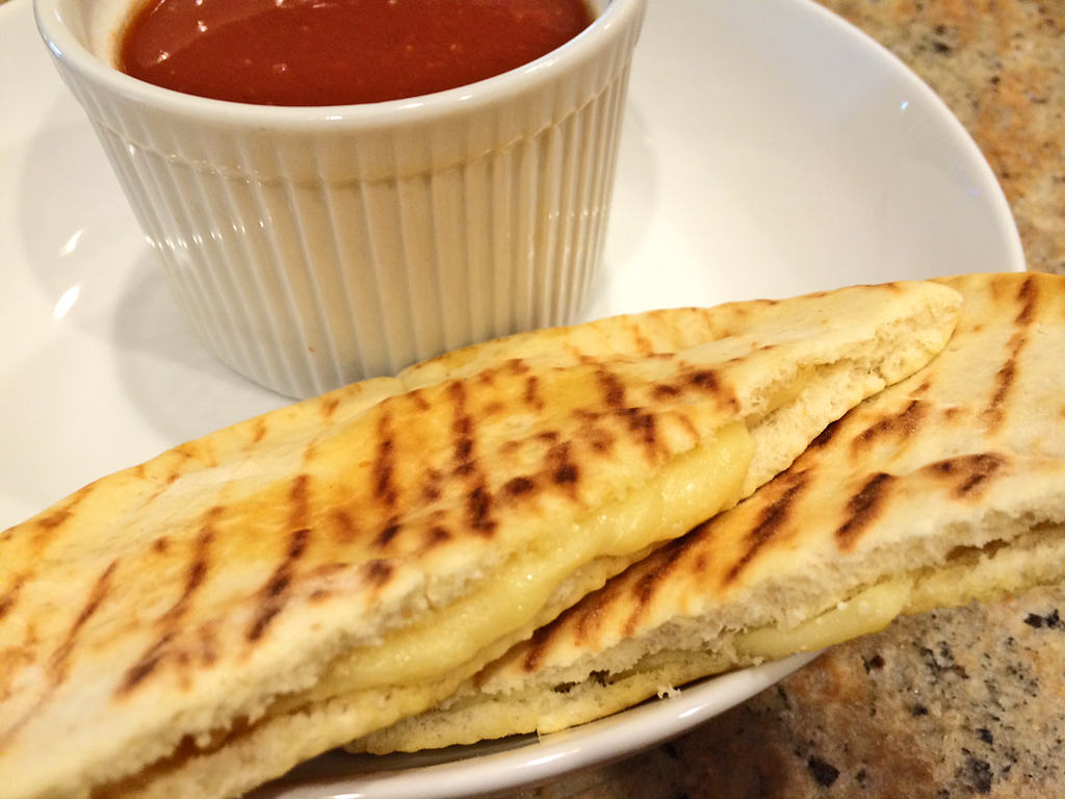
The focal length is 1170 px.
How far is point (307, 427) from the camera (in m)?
0.178
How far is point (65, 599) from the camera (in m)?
0.150
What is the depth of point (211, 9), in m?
0.183
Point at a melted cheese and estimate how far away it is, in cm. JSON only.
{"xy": [548, 569], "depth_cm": 14.2}
